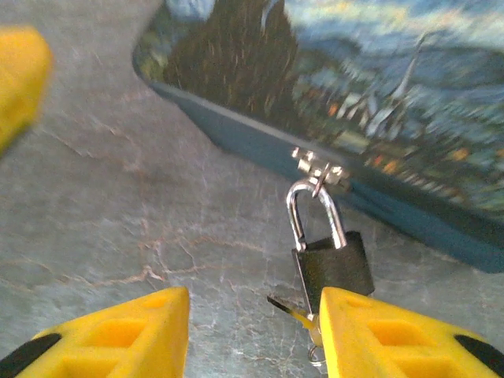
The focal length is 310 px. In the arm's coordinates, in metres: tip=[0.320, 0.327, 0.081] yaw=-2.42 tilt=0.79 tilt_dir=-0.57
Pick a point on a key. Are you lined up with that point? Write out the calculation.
Key: pixel (298, 314)
Where the gripper would land if lowered vertically: (290, 293)
Offset right in the image ≈ 0.005 m
Offset up in the image ≈ -0.010 m
Image right, in the arm's axes = (cos(yaw), sin(yaw)) = (cos(-2.42), sin(-2.42)) = (-0.751, -0.661)
Image up, in the arm's axes = (-sin(yaw), cos(yaw)) = (0.661, -0.751)
Move = offset right * image right + offset up * image up = 0.005 * (-0.751, -0.661) + (-0.010) * (0.661, -0.751) = (-0.010, 0.004) m
Target = tip + move = (0.320, 0.327) + (-0.010, 0.004) = (0.310, 0.331) m
Distance to move = sqrt((-0.010)^2 + 0.004^2) = 0.011 m
Lined up (within 0.02 m)? 0.011 < 0.02, so yes
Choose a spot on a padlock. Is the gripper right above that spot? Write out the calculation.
Padlock: pixel (335, 267)
Where the gripper would land if lowered vertically: (290, 293)
Offset right in the image ≈ 0.023 m
Offset up in the image ≈ 0.011 m
Image right, in the arm's axes = (cos(yaw), sin(yaw)) = (cos(-2.42), sin(-2.42)) = (-0.751, -0.661)
Image up, in the arm's axes = (-sin(yaw), cos(yaw)) = (0.661, -0.751)
Move = offset right * image right + offset up * image up = 0.023 * (-0.751, -0.661) + 0.011 * (0.661, -0.751) = (-0.010, -0.023) m
Target = tip + move = (0.320, 0.327) + (-0.010, -0.023) = (0.310, 0.304) m
Distance to move = sqrt((-0.010)^2 + (-0.023)^2) = 0.025 m
Lined up (within 0.02 m)? 0.025 >= 0.02, so no
